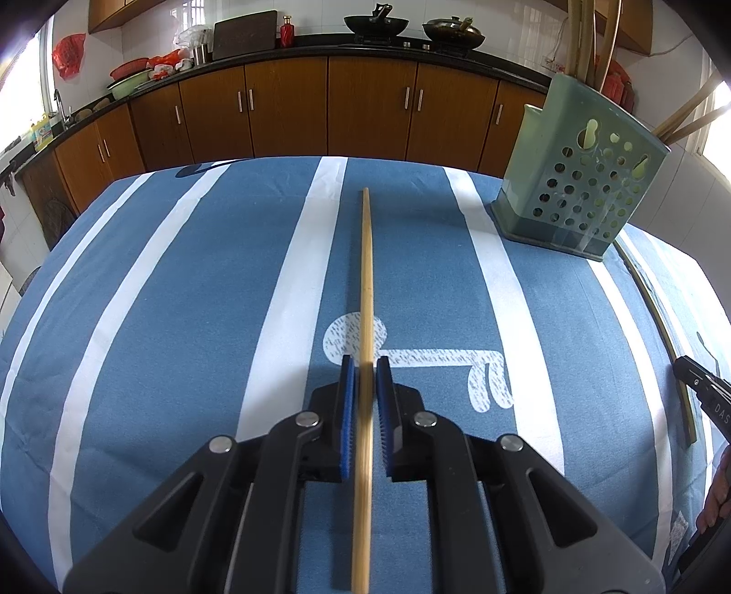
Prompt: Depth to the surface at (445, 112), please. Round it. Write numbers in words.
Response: One hundred one centimetres.

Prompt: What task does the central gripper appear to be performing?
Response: Picking up a chopstick

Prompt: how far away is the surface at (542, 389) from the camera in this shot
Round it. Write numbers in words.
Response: Twelve centimetres.

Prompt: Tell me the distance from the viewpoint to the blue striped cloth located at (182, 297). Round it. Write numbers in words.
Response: Fifteen centimetres.

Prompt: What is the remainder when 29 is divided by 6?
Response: Five

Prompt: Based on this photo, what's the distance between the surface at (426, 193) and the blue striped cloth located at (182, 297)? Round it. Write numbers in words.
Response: Twenty-one centimetres.

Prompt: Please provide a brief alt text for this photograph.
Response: Black gripper above a blue-and-white striped tablecloth

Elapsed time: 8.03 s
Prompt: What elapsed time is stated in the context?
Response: The stated elapsed time is 8.03 seconds.

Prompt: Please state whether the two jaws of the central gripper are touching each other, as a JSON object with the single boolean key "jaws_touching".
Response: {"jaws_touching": false}

